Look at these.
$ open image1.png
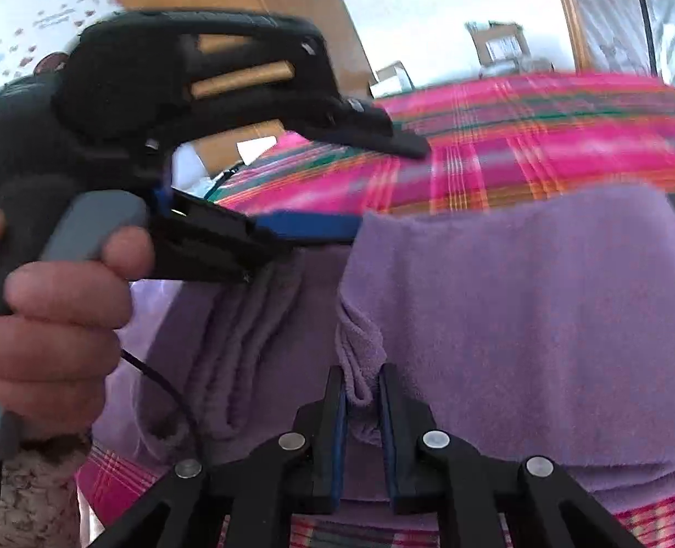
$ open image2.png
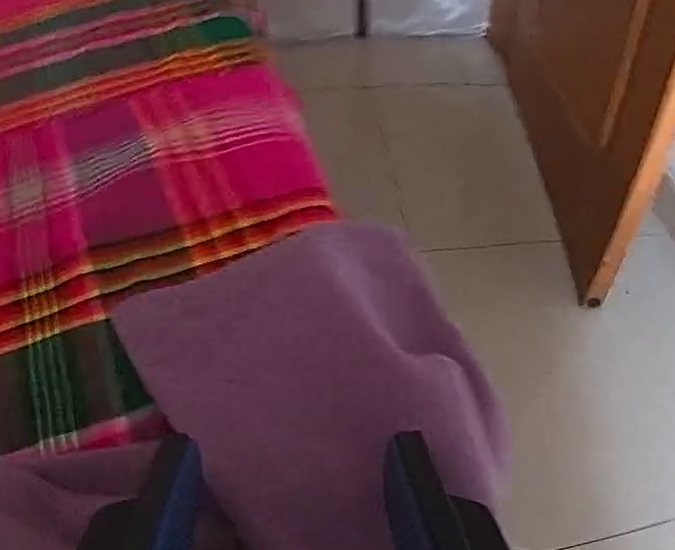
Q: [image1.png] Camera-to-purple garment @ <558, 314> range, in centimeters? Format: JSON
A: {"value_cm": 10}
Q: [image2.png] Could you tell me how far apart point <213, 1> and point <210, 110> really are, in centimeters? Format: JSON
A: {"value_cm": 13}
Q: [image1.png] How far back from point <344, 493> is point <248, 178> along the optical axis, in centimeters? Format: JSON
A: {"value_cm": 38}
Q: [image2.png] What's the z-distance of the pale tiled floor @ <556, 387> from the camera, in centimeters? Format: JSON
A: {"value_cm": 97}
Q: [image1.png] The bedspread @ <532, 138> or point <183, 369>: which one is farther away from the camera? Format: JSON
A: {"value": "bedspread @ <532, 138>"}
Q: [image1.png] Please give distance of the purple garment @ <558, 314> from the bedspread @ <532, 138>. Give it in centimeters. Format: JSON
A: {"value_cm": 24}
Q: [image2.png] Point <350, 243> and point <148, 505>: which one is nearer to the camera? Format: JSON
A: {"value": "point <148, 505>"}
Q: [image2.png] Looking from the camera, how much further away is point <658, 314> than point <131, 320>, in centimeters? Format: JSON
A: {"value_cm": 89}
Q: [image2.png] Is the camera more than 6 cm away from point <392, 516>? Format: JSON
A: {"value": true}
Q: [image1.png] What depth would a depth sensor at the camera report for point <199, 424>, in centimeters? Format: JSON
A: {"value_cm": 14}
